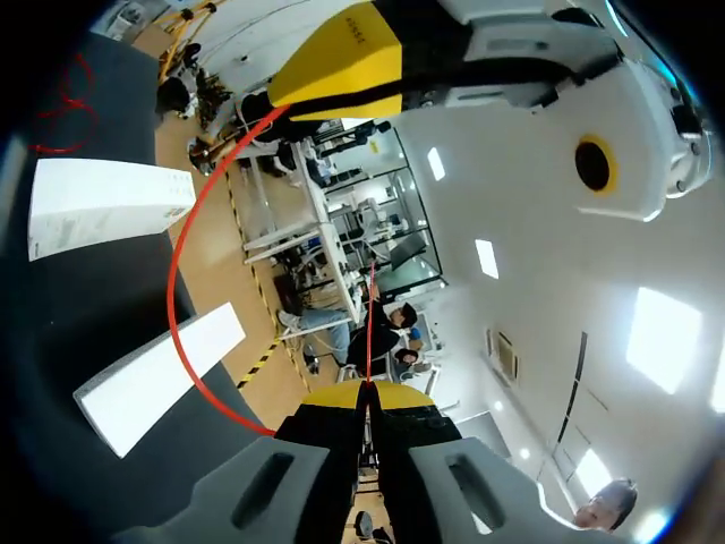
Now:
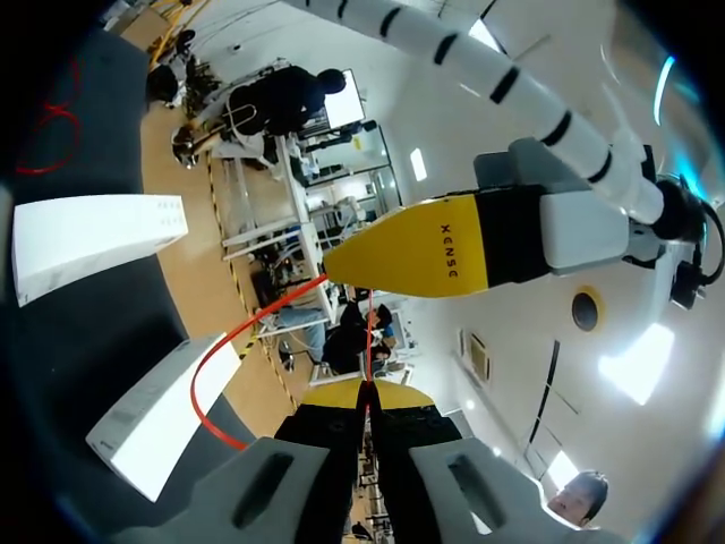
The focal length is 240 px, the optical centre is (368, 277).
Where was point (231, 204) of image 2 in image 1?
[251, 209]
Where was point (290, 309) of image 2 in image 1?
[314, 311]
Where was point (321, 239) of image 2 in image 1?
[342, 241]
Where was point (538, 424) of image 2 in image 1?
[567, 423]
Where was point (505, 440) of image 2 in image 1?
[533, 441]
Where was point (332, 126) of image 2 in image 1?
[346, 128]
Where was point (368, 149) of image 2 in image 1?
[385, 151]
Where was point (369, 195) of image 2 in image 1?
[390, 198]
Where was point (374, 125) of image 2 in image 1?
[388, 126]
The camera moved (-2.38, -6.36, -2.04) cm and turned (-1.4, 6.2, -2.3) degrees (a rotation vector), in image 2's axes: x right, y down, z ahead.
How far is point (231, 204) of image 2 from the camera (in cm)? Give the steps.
Same point in image 1: (251, 209)
Lens distortion: too large to triangulate
Depth ≈ 197.4 cm
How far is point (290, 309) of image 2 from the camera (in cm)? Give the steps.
Same point in image 1: (314, 311)
Lens distortion: small
Corrected for the turn = (314, 311) rotated by (1.4, -6.2, 2.3) degrees = (285, 303)
Parallax in y = 303 − 309 = -6 px, too small to triangulate
Depth ≈ 212.4 cm
